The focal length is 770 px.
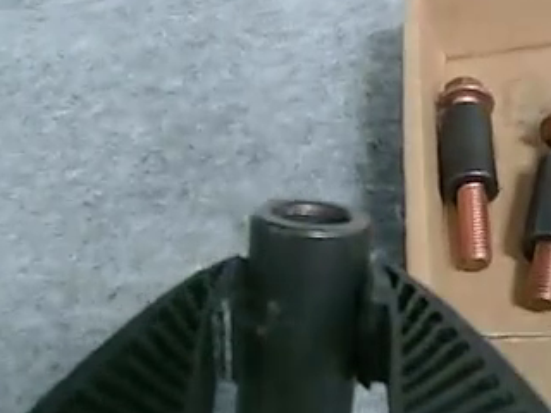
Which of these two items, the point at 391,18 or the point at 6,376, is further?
the point at 391,18

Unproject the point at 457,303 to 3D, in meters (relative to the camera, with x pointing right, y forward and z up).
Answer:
(0.054, 0.230, -0.029)

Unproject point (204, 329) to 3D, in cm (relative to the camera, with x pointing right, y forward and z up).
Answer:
(-1.0, 11.1, -1.7)

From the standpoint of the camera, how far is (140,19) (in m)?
0.382

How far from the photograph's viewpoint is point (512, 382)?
0.098 meters

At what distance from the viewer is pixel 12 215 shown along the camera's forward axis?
1.017ft

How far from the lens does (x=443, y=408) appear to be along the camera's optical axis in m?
0.096

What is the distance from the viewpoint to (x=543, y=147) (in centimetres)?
26.0

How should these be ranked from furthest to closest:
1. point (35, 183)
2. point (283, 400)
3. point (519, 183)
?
1. point (35, 183)
2. point (519, 183)
3. point (283, 400)

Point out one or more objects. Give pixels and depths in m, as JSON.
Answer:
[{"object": "black sleeve", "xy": [302, 362], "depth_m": 0.124}]

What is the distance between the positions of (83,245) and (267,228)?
179 millimetres

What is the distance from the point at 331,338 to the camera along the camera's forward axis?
4.90 inches

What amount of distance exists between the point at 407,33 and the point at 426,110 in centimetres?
3.3

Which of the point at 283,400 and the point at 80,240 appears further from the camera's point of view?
the point at 80,240

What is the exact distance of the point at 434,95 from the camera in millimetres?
268

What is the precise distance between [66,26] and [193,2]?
0.219 ft

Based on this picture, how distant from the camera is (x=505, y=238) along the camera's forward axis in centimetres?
24.0

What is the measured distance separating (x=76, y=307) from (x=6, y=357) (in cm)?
2.6
